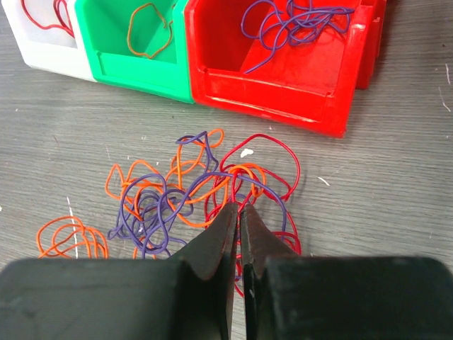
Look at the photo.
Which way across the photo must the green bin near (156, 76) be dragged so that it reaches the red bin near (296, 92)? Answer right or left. right
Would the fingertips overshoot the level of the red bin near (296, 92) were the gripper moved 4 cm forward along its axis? No.
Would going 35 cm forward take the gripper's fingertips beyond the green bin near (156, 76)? Yes.
